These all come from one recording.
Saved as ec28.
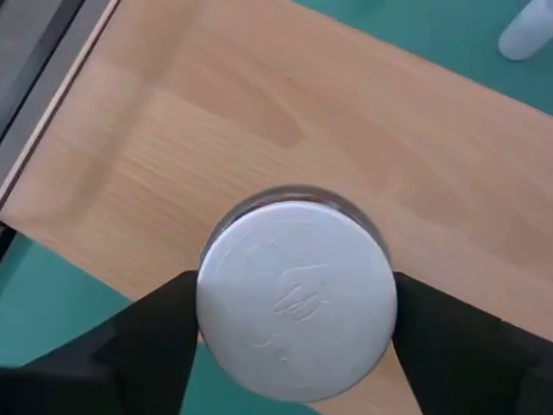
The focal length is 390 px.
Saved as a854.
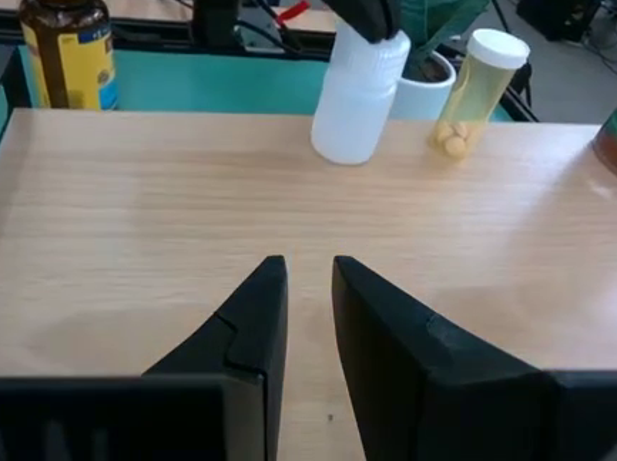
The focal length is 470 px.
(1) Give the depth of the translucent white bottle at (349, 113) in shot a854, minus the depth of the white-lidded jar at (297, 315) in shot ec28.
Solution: 114mm.
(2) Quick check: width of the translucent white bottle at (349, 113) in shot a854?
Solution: 33mm.
